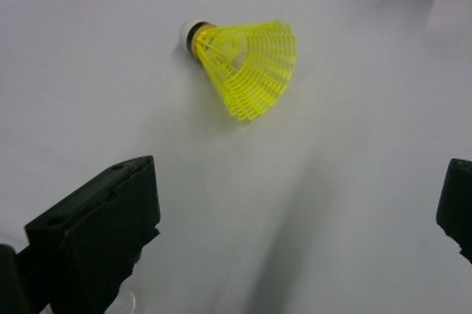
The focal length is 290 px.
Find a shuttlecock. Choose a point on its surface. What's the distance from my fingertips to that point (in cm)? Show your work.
Where the fingertips would meet: at (295, 176), depth ≈ 11.4 cm
Shuttlecock: at (247, 64), depth ≈ 20.5 cm
Forward = object depth - fingertip depth = 20.5 - 11.4 = 9.1 cm
Right of the fingertips ≈ -2.7 cm
Down from the fingertips ≈ -7.4 cm
Distance = √(forward² + right² + down²) = √(9.1² + (-2.7)² + (-7.4)²) = 12.0 cm
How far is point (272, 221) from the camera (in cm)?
18.0
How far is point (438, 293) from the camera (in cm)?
17.4
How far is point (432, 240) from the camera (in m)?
0.185
